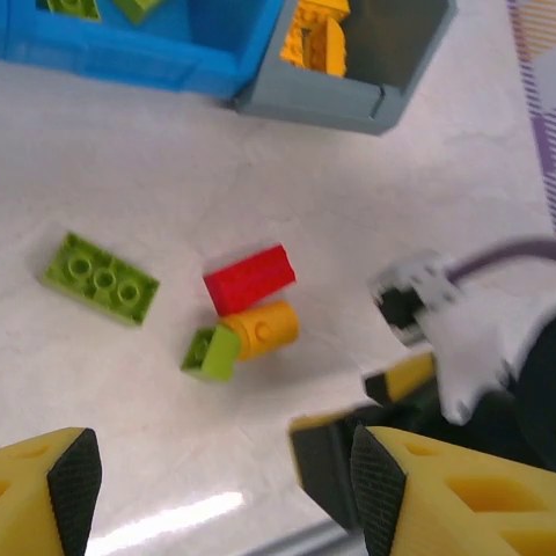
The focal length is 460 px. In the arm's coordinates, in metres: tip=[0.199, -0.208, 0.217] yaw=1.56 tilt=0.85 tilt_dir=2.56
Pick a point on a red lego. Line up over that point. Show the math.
Red lego: at (244, 283)
Spot straight below the gripper: (41, 411)
Error right in the picture ≈ 0.125 m
Error up in the picture ≈ 0.084 m
Picture right, in the arm's axes = (cos(yaw), sin(yaw)) = (cos(1.56), sin(1.56)) = (0.011, 1.000)
Picture up, in the arm's axes = (-sin(yaw), cos(yaw)) = (-1.000, 0.011)
Move = error right * picture right + error up * picture up = 0.125 * (0.011, 1.000) + 0.084 * (-1.000, 0.011) = (-0.083, 0.126) m
Target = tip + move = (0.199, -0.208) + (-0.083, 0.126) = (0.116, -0.082) m
Length of the move = sqrt((-0.083)^2 + 0.126^2) = 0.151 m
Already lined up (within 0.02 m)? 0.151 >= 0.02, so no
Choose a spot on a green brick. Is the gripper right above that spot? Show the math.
Green brick: at (85, 271)
Spot straight below the gripper: (41, 411)
Error right in the picture ≈ 0.014 m
Error up in the picture ≈ 0.080 m
Picture right, in the arm's axes = (cos(yaw), sin(yaw)) = (cos(1.56), sin(1.56)) = (0.011, 1.000)
Picture up, in the arm's axes = (-sin(yaw), cos(yaw)) = (-1.000, 0.011)
Move = error right * picture right + error up * picture up = 0.014 * (0.011, 1.000) + 0.080 * (-1.000, 0.011) = (-0.080, 0.015) m
Target = tip + move = (0.199, -0.208) + (-0.080, 0.015) = (0.119, -0.193) m
Length of the move = sqrt((-0.080)^2 + 0.015^2) = 0.081 m
Lined up (within 0.02 m)? 0.081 >= 0.02, so no
